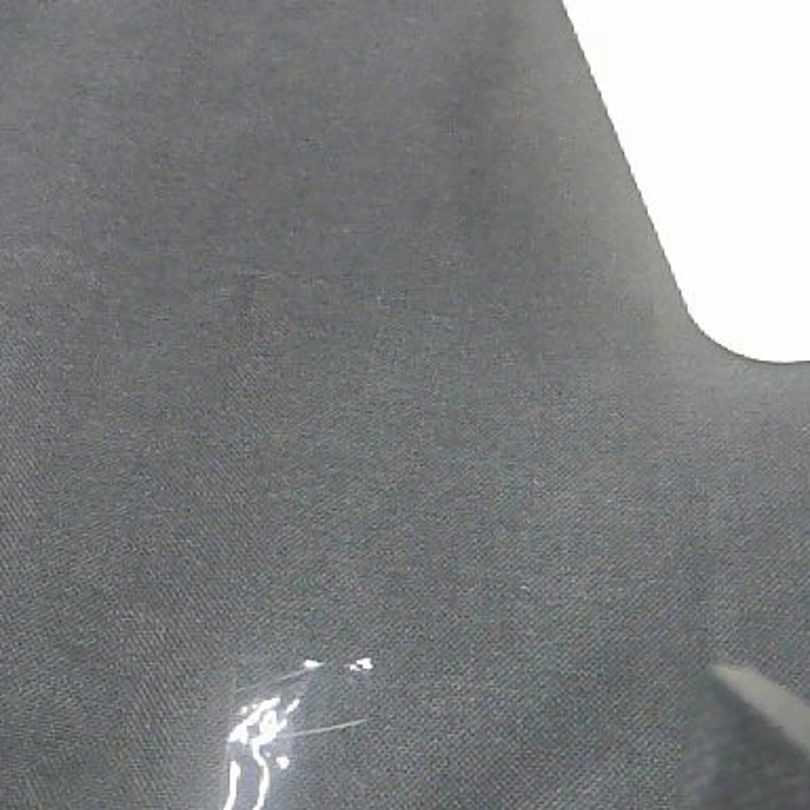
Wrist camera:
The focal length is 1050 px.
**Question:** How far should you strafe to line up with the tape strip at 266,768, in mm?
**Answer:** 20 mm left

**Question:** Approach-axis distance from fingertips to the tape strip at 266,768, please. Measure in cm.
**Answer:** 17.7 cm

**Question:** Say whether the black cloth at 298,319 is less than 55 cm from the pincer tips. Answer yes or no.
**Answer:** yes

